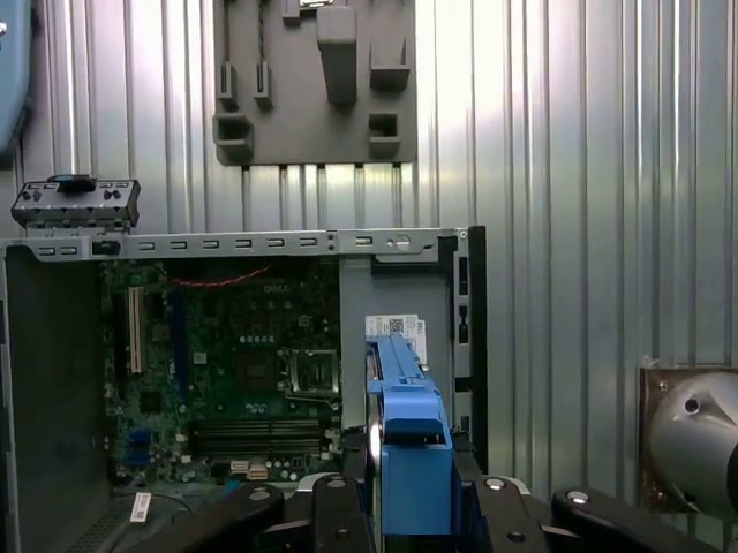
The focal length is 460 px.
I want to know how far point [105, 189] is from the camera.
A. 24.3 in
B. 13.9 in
B

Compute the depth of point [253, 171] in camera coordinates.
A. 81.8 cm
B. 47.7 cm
B

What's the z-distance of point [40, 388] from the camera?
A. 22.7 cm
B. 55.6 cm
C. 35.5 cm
C

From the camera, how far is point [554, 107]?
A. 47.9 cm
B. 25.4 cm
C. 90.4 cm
A

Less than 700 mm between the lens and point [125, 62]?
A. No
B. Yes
B

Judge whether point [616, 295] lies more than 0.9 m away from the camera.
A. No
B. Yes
A

